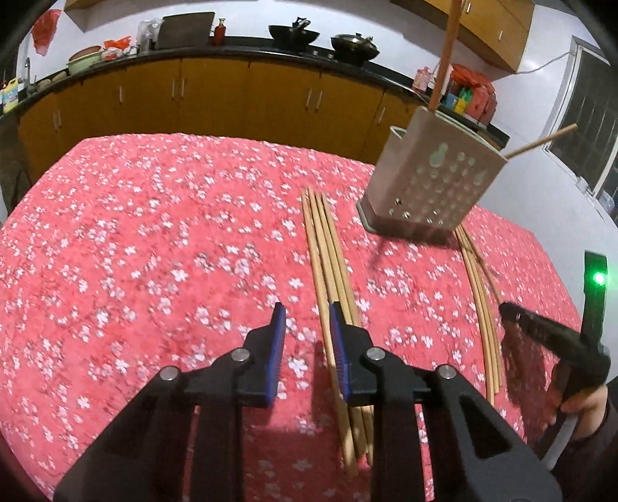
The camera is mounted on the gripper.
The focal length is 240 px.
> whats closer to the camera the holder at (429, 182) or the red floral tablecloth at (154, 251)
the red floral tablecloth
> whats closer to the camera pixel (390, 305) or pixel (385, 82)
pixel (390, 305)
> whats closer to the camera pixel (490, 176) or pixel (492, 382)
pixel (492, 382)
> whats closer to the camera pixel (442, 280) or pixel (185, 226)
pixel (185, 226)
